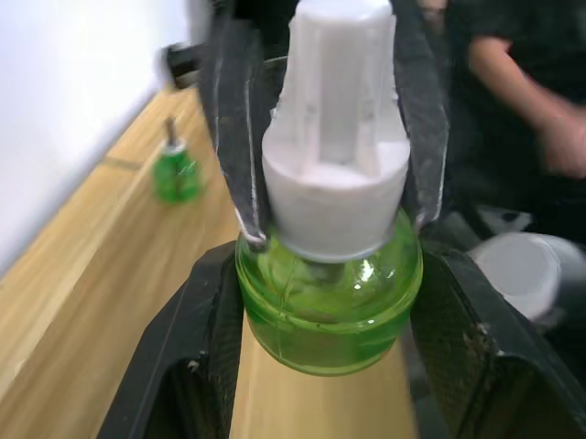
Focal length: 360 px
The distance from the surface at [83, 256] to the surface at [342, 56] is 29.3 centimeters.
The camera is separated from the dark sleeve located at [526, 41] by 83.1 centimeters.
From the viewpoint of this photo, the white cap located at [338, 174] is 5.6 centimeters away.
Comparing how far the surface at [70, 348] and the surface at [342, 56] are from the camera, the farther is the surface at [70, 348].
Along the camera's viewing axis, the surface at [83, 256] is 28.3 centimeters out.
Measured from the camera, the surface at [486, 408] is 6.1 centimeters away.
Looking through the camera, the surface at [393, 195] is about 5.9 centimeters away.
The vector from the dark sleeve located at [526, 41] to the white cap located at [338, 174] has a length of 103.1 centimeters.
